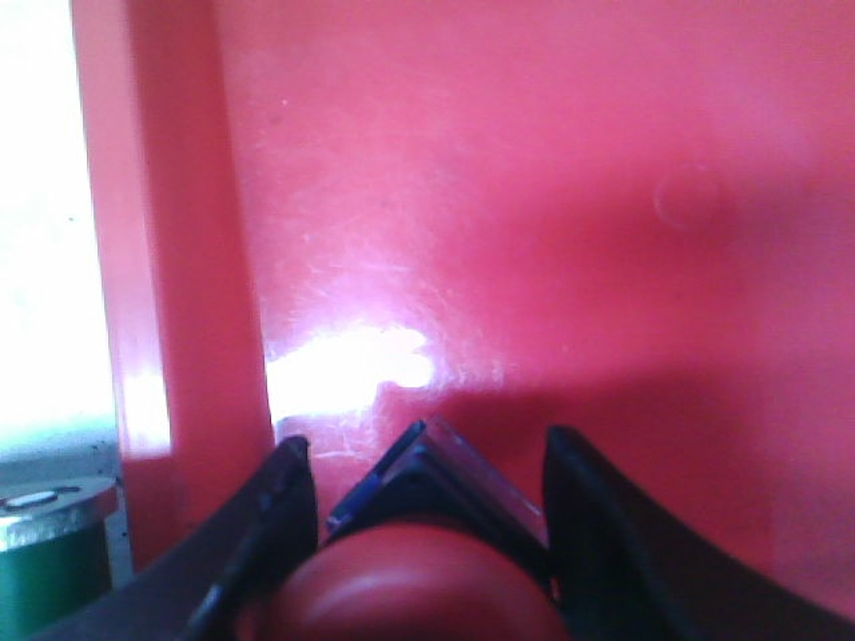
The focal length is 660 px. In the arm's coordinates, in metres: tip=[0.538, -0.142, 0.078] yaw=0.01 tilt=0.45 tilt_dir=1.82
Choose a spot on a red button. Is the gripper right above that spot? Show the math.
Red button: pixel (408, 585)
Where the gripper would land: (440, 485)
Gap right in the picture ≈ -0.001 m
Gap up in the picture ≈ -0.007 m
Picture right, in the arm's axes = (cos(yaw), sin(yaw)) = (cos(0.01), sin(0.01)) = (1.000, 0.010)
Picture up, in the arm's axes = (-sin(yaw), cos(yaw)) = (-0.010, 1.000)
Move = gap right × picture right + gap up × picture up = -0.001 × (1.000, 0.010) + (-0.007) × (-0.010, 1.000) = (-0.001, -0.007) m
Target = tip + move = (0.538, -0.142) + (-0.001, -0.007) = (0.537, -0.149) m
Distance to move = √((-0.001)² + (-0.007)²) = 0.007 m
Lined up (within 0.02 m)? 0.007 < 0.02, so yes
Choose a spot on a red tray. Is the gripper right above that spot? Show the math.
Red tray: pixel (536, 202)
Where the gripper would land: (440, 485)
Gap right in the picture ≈ 0.021 m
Gap up in the picture ≈ 0.061 m
Picture right, in the arm's axes = (cos(yaw), sin(yaw)) = (cos(0.01), sin(0.01)) = (1.000, 0.010)
Picture up, in the arm's axes = (-sin(yaw), cos(yaw)) = (-0.010, 1.000)
Move = gap right × picture right + gap up × picture up = 0.021 × (1.000, 0.010) + 0.061 × (-0.010, 1.000) = (0.020, 0.061) m
Target = tip + move = (0.538, -0.142) + (0.020, 0.061) = (0.558, -0.081) m
Distance to move = √(0.020² + 0.061²) = 0.064 m
Lined up (within 0.02 m)? 0.064 ≥ 0.02, so no
